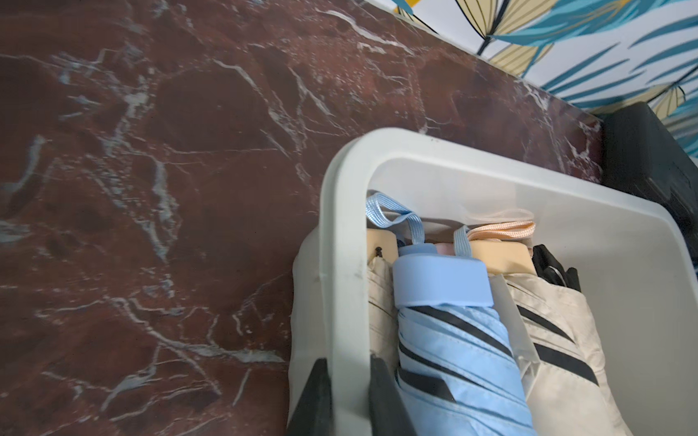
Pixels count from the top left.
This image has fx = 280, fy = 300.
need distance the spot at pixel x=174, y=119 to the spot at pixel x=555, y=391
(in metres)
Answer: 0.290 metres
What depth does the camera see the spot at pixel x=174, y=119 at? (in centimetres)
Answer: 21.0 centimetres
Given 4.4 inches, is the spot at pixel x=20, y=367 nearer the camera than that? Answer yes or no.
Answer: No
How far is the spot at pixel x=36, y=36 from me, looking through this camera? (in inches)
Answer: 7.3 inches
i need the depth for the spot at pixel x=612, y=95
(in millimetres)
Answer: 546 millimetres
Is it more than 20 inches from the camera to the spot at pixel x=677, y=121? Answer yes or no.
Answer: Yes
